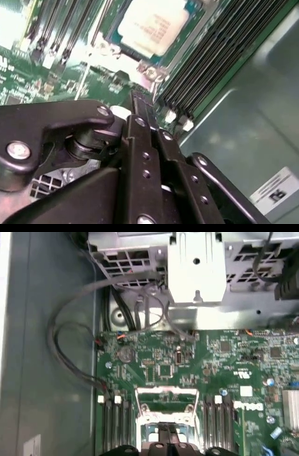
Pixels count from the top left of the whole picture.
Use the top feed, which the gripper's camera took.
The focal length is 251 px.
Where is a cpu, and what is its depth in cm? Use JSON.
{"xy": [151, 22], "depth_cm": 18.4}
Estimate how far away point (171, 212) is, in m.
0.085
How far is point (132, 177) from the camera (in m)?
0.080
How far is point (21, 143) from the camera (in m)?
0.075
